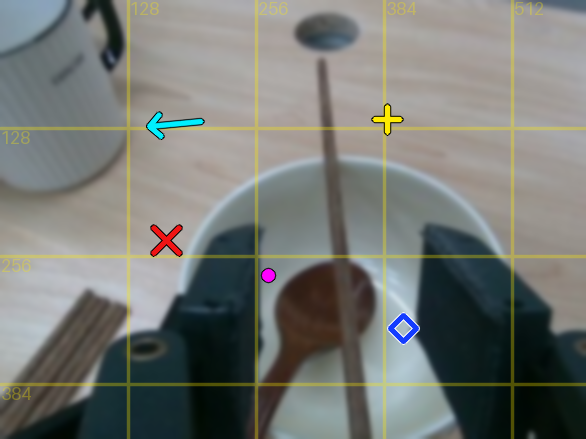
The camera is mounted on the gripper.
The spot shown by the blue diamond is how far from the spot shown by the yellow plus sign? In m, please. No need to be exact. around 0.15 meters
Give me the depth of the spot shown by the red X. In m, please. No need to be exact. around 0.28 meters
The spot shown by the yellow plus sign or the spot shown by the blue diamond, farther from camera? the spot shown by the yellow plus sign
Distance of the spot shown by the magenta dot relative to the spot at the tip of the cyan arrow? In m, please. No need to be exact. around 0.16 meters
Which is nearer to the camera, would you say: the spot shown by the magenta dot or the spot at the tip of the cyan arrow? the spot shown by the magenta dot
